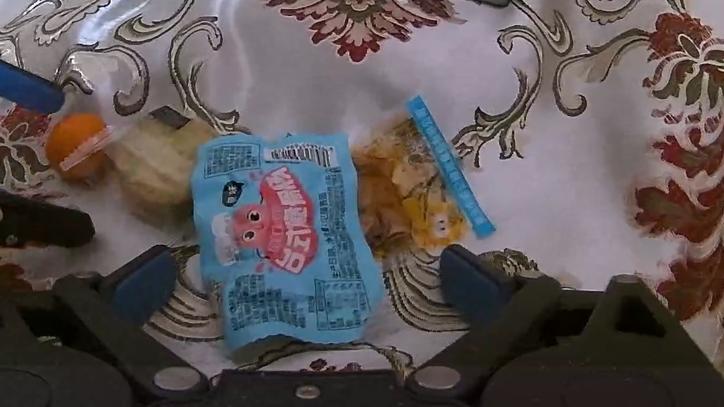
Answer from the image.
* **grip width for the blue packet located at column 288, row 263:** 60mm.
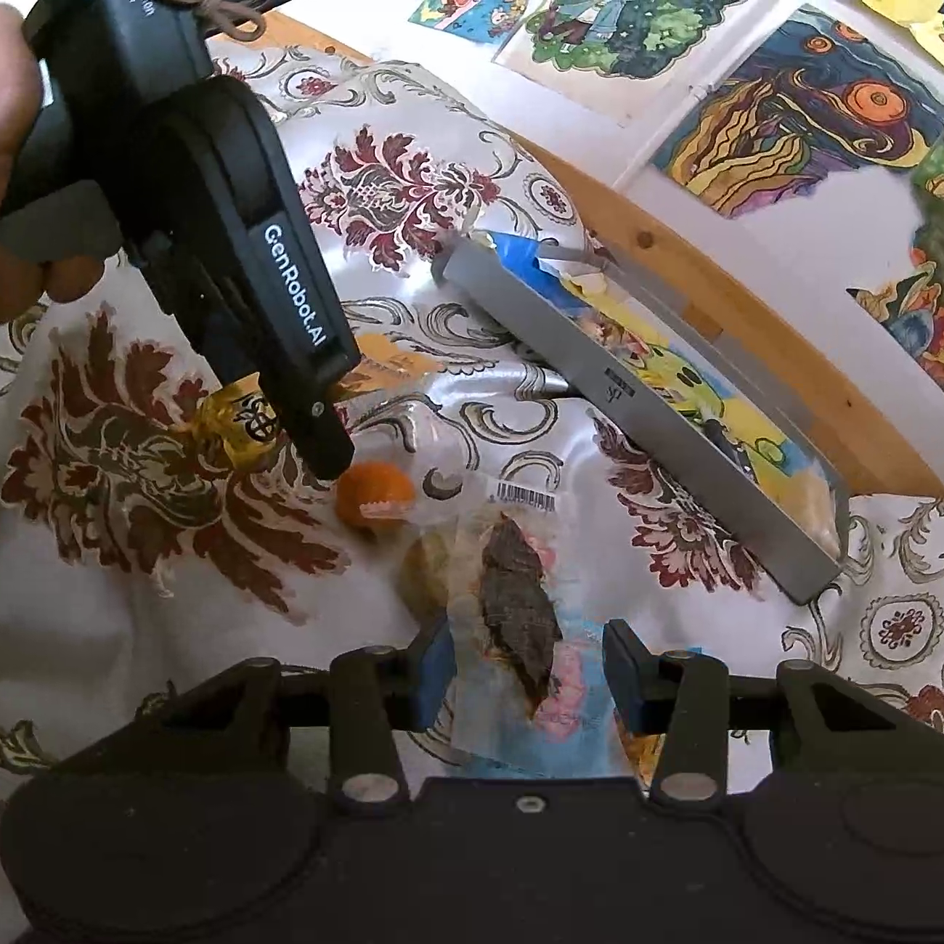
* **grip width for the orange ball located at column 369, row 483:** 36mm.
